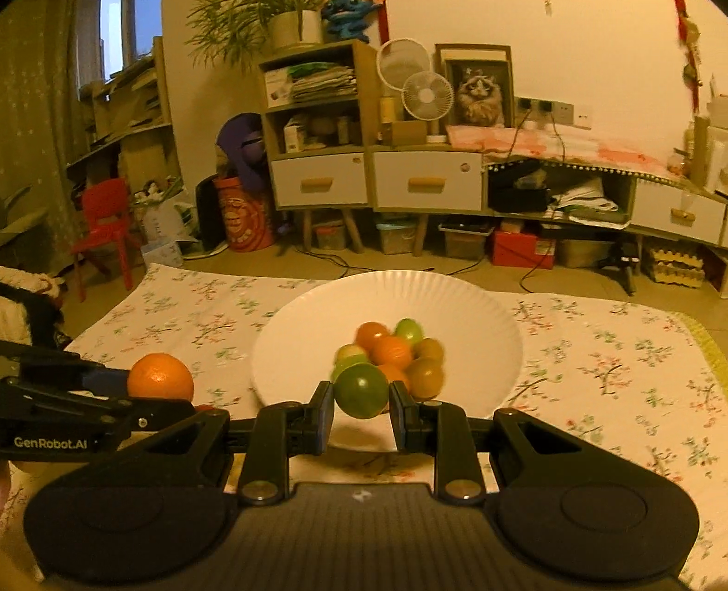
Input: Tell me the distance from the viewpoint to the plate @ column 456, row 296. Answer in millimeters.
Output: 313 millimetres
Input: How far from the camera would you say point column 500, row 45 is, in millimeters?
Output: 963 millimetres
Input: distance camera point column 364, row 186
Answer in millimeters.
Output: 1161 millimetres
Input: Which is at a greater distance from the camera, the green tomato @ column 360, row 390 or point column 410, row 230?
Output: point column 410, row 230
